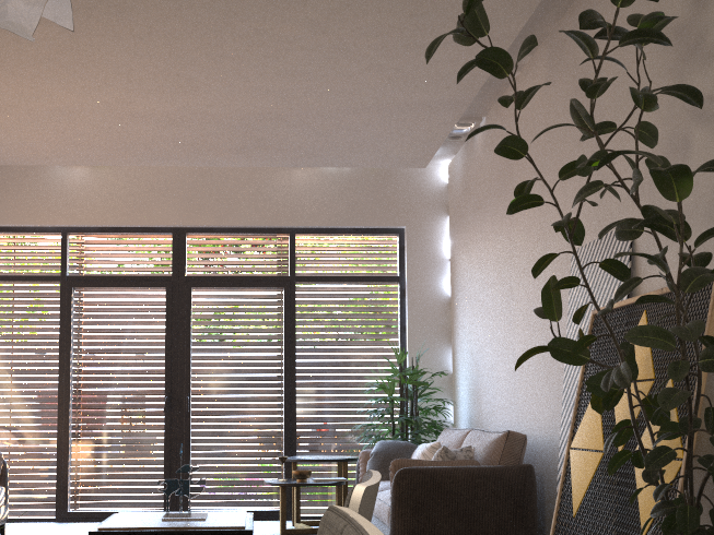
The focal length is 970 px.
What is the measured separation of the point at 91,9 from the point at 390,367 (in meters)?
5.13

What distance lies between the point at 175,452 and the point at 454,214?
3604 mm

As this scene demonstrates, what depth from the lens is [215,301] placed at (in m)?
9.68

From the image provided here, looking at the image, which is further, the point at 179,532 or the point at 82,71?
the point at 82,71

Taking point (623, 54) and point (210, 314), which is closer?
point (623, 54)

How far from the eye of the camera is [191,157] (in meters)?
9.02

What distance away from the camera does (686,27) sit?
457cm

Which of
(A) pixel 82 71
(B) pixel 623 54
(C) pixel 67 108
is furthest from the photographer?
(C) pixel 67 108

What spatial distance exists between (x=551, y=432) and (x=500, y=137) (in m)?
2.58

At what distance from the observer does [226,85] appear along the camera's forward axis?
23.3 ft

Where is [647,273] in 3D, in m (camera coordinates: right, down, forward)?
(1.45, 0.03, 4.94)

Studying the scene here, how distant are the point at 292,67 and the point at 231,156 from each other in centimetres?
239

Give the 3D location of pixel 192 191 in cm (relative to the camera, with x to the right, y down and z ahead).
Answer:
(-164, -76, 964)

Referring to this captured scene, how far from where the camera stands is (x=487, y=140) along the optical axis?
8321mm

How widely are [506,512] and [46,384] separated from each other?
5177 millimetres

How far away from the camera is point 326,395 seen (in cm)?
965

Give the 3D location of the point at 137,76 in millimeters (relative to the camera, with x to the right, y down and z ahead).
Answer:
(-1564, -1356, 6875)

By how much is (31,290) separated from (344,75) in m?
4.35

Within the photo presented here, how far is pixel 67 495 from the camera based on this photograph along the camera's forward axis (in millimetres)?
9155

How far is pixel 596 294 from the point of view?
18.2 ft

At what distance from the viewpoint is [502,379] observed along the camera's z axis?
7723 mm

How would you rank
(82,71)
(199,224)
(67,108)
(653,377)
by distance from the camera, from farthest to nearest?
(199,224), (67,108), (82,71), (653,377)
